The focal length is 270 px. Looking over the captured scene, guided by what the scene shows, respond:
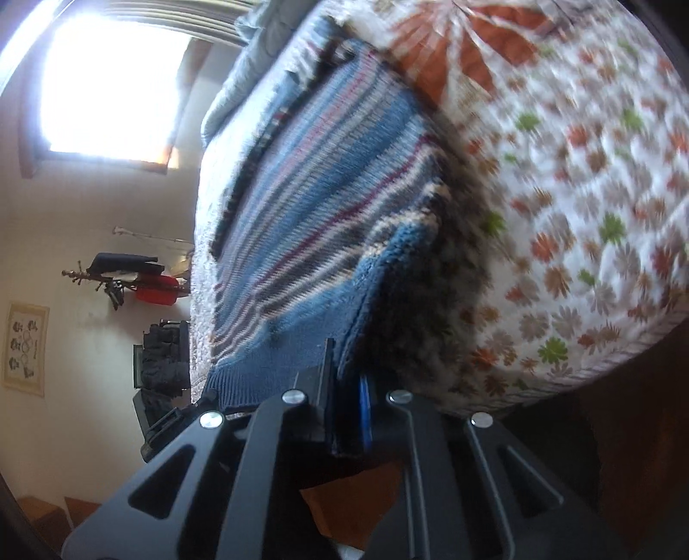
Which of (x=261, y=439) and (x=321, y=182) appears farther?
(x=321, y=182)

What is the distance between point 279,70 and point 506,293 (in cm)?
80.8

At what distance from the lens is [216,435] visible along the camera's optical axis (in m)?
0.060

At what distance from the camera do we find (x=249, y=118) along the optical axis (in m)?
0.760

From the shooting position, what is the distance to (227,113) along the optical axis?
106.2 centimetres

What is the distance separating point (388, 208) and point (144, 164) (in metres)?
2.676

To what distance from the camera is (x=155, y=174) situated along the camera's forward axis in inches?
73.65

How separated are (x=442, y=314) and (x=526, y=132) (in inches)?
4.15

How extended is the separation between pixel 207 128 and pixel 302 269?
155.4 centimetres

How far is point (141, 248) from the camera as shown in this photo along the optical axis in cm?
222.7

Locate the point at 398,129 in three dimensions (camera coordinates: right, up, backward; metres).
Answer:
(0.032, 0.095, -0.143)

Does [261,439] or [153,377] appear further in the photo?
[153,377]

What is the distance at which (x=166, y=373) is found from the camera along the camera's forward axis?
152.3cm

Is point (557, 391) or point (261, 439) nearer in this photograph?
point (261, 439)

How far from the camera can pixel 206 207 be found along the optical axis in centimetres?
106.4

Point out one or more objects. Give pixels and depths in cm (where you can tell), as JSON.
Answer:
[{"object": "coat rack", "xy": [92, 276]}, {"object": "sweater", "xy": [319, 207], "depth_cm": 21.8}, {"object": "bright window", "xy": [108, 82]}]

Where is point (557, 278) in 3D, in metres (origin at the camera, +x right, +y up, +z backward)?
(0.090, 0.002, -0.086)

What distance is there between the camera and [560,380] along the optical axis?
86 millimetres
